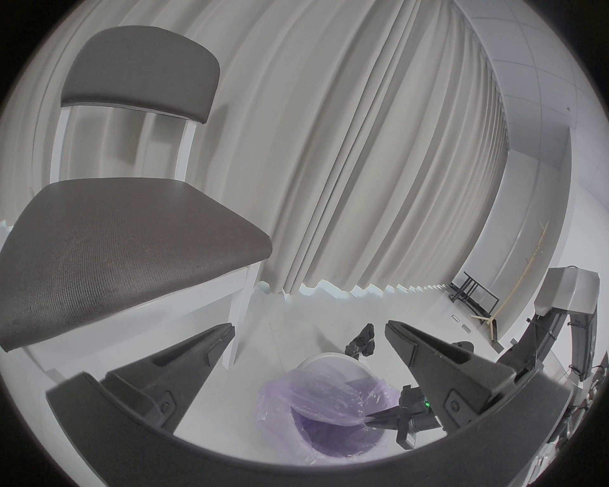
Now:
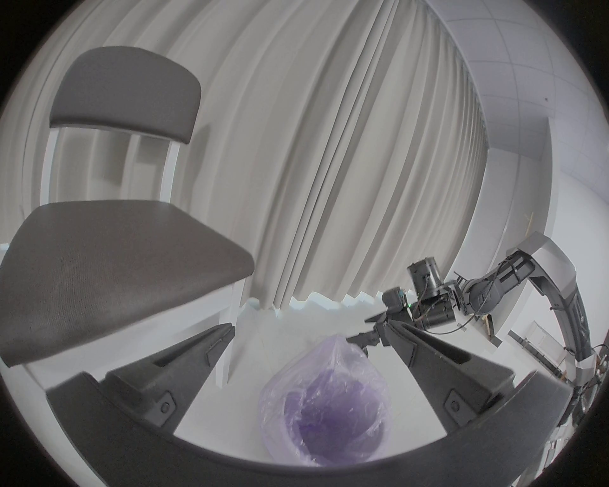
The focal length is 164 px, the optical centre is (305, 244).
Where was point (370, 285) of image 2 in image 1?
[380, 278]
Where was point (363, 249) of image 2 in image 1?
[376, 241]
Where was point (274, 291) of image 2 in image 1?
[285, 276]
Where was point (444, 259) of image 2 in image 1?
[455, 258]
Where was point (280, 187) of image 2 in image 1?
[297, 171]
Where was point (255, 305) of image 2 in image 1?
[265, 289]
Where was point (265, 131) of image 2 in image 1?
[284, 113]
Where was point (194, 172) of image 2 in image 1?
[210, 152]
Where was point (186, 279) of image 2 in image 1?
[203, 257]
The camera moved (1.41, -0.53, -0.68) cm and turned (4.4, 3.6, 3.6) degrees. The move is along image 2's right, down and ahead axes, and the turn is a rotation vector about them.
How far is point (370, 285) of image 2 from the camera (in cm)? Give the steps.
Same point in image 1: (380, 278)
Lens distortion: small
Corrected for the turn = (380, 278) rotated by (-4.4, -3.6, -3.6) degrees = (371, 286)
Disparity in x = 371 - 370 = 1 px, too small to triangulate
Depth by eye ≈ 119.3 cm
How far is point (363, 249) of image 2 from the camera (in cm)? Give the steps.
Same point in image 1: (376, 241)
Lens distortion: small
Corrected for the turn = (376, 241) rotated by (-4.4, -3.6, -3.6) degrees = (364, 249)
Disparity in x = 364 - 363 = 1 px, too small to triangulate
Depth by eye ≈ 89.8 cm
